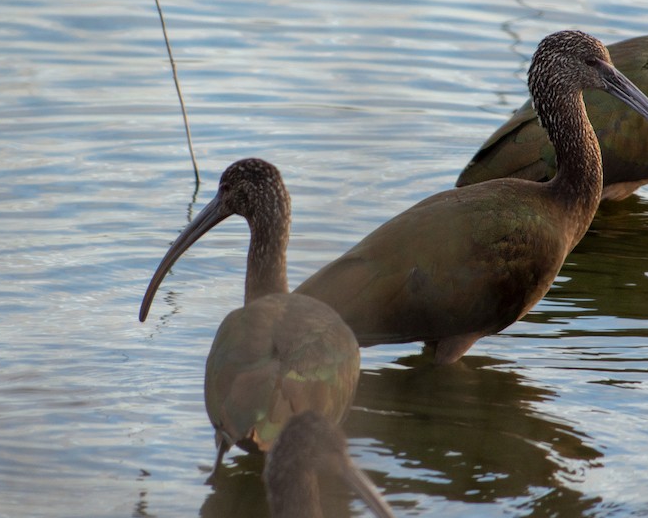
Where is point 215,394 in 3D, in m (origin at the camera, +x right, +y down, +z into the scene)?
(-0.33, 0.42, 10.50)

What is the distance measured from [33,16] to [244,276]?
6.75 metres

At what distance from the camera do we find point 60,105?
18.6m

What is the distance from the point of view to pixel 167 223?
15.8 m

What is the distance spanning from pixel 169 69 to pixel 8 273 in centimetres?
574

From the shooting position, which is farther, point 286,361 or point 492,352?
point 492,352

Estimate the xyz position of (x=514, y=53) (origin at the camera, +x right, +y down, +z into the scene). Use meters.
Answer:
(1.16, -1.25, 20.88)

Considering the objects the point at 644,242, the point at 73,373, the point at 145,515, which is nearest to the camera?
the point at 145,515

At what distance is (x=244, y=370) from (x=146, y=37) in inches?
417

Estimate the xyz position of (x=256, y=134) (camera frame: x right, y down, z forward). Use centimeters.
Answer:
(-36, -66, 1810)

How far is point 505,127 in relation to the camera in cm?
1631

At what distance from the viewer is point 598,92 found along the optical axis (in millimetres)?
16998

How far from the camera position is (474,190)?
13422 millimetres

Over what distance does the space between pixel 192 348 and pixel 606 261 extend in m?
3.37

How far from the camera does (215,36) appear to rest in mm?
21081

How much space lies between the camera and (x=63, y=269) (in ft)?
47.7

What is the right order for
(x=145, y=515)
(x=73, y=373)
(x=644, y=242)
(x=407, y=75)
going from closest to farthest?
(x=145, y=515) < (x=73, y=373) < (x=644, y=242) < (x=407, y=75)

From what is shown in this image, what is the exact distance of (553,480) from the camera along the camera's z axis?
11103mm

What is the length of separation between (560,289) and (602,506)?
15.1ft

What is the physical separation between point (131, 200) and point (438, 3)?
6.61 meters

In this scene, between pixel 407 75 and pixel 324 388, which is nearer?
pixel 324 388

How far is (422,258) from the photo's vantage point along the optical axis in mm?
12861

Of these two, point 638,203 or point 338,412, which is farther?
point 638,203
